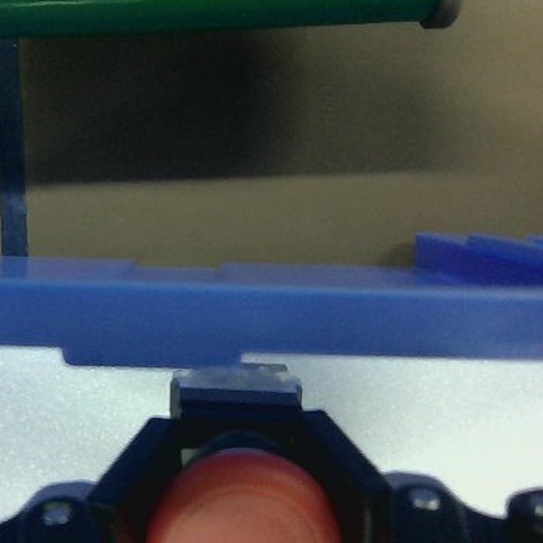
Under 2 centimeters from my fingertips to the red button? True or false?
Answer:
false
